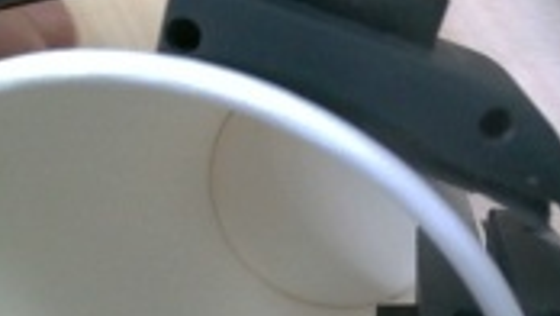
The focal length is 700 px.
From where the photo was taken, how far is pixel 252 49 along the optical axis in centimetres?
6.4

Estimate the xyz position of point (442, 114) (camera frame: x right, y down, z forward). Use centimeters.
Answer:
(1.4, -0.4, 6.1)

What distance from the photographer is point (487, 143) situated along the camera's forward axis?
0.061m

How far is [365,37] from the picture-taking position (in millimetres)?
62

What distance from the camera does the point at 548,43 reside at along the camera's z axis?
0.176m

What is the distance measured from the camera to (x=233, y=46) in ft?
0.211

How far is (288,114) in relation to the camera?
0.215 ft

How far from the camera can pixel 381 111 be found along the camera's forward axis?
63 mm

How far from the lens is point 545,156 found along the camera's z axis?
0.061 meters

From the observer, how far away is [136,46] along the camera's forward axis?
0.777 feet

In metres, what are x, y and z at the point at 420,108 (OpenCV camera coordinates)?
(0.012, -0.004, 0.062)
